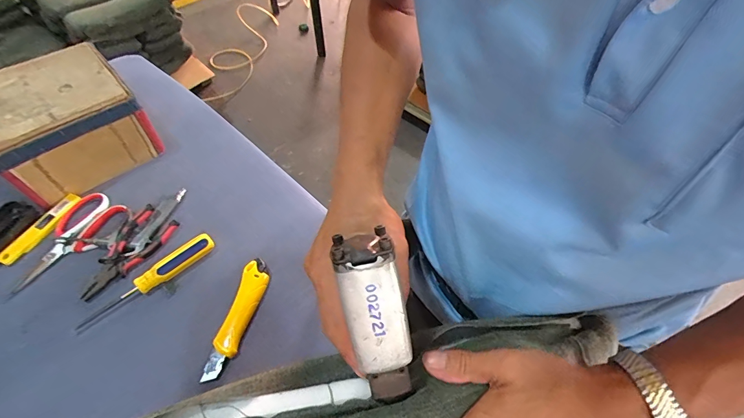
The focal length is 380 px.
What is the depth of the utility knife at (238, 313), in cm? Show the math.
Edges: (262, 260), (212, 380)
Actual size parallel to the image plane: about 17.7 cm
Size in the image = sqrt((262 - 212)^2 + (380 - 260)^2) = 130 px
Distance from the camera = focal length * actual size / size in the image = 380 * 17.7 / 130 = 51.7 cm
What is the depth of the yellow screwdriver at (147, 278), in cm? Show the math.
Edges: (79, 331), (211, 237)
Actual size parallel to the image plane: about 22.8 cm
Size in the image = sqrt((211 - 79)^2 + (331 - 237)^2) = 162 px
Distance from the camera = focal length * actual size / size in the image = 380 * 22.8 / 162 = 53.5 cm
